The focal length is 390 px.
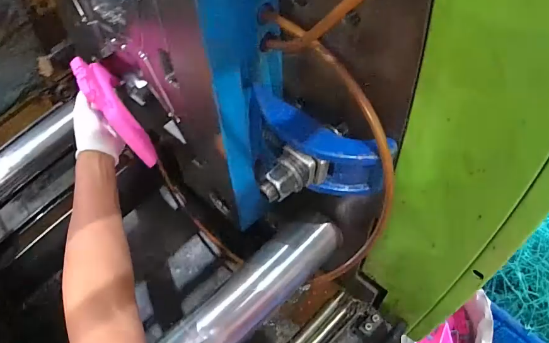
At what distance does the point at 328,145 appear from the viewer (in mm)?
379

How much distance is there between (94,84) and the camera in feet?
1.582

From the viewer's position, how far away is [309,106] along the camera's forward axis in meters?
0.453

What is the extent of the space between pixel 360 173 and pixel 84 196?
0.318 meters

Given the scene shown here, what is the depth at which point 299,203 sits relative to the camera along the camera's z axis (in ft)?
2.009

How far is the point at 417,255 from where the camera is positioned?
1.602ft

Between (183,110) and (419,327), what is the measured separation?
1.645ft

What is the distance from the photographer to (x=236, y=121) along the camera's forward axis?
1.442ft

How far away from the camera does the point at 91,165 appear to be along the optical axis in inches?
18.12

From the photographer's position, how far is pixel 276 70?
432mm

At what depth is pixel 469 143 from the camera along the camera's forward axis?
0.316 meters

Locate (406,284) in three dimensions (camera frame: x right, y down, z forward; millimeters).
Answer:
(205, 170, 558)

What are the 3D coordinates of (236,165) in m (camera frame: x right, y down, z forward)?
(-0.047, -0.008, 0.484)

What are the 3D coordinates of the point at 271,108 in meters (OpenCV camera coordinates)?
(-0.003, -0.066, 0.405)

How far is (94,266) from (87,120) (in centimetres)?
22.0

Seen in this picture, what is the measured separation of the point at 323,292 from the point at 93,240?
47.1cm
